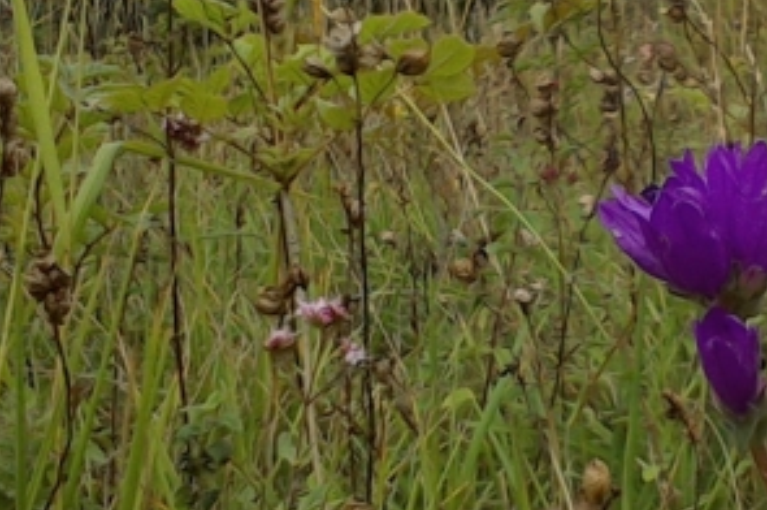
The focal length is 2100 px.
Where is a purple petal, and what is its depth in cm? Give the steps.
Location: (731, 360)
Opposite edges: (711, 308), (747, 415)
Size in pixels = √((747 − 711)² + (415 − 308)²) = 113 px
Actual size ≈ 2.0 cm
Distance = focal length × actual size / size in pixels = 2100 × 2.0 / 113 = 37.2 cm
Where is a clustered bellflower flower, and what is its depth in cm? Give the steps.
Location: (716, 253)
Opposite edges: (705, 157), (742, 428)
Size in pixels = √((742 − 705)² + (428 − 157)²) = 274 px
Actual size ≈ 4.9 cm
Distance = focal length × actual size / size in pixels = 2100 × 4.9 / 274 = 37.6 cm
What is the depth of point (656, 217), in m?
0.378
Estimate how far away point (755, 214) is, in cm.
38.1
